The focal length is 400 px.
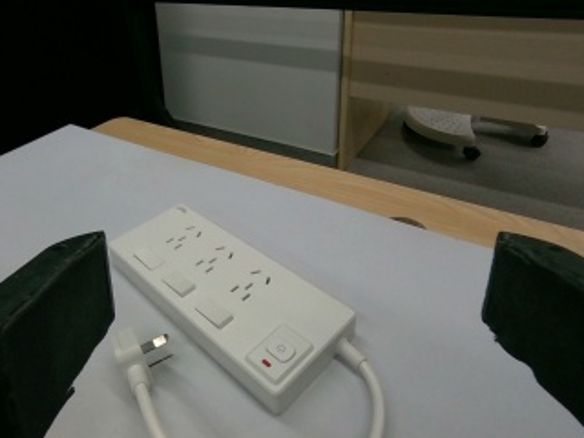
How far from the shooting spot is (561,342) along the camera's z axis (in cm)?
7.6

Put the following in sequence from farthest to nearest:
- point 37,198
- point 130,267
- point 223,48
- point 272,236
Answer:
1. point 223,48
2. point 37,198
3. point 272,236
4. point 130,267

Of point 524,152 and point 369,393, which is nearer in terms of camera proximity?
point 369,393

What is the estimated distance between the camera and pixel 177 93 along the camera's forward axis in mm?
1884

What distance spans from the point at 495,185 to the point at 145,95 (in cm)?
140.3

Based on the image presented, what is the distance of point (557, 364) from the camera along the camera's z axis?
7.7cm

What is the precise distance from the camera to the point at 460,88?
1368mm

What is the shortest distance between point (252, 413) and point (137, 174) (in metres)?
0.35

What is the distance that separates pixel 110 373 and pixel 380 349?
195 mm

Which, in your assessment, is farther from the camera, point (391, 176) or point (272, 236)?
point (391, 176)

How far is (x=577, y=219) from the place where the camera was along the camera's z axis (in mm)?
1440

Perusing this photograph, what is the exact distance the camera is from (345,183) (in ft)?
1.67

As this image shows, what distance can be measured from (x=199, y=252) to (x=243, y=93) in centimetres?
150.2

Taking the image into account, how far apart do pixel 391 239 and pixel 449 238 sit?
55 mm

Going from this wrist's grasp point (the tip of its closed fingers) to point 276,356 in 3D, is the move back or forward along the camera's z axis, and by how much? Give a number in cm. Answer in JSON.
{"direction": "forward", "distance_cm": 14.3}

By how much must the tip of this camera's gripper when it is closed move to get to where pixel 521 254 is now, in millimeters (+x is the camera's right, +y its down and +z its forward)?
(47, 1, -29)

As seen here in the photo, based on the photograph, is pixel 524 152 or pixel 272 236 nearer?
pixel 272 236

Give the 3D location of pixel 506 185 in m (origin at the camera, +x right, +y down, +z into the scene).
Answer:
(0.837, -0.133, 1.621)

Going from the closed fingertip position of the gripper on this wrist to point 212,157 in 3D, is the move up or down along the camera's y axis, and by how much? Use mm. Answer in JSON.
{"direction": "up", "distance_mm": 96}

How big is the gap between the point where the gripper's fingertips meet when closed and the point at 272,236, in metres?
0.28

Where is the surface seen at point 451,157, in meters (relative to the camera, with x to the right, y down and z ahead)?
(0.696, -0.269, 1.799)

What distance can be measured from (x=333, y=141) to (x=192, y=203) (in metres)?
1.29

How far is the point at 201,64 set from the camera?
1736mm

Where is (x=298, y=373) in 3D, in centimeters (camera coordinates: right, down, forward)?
(0.4, 9.7, 25.0)

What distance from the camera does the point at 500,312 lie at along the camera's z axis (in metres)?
0.09

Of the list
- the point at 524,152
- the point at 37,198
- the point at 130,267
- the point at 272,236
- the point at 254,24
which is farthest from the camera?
the point at 524,152

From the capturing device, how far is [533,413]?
0.26 metres
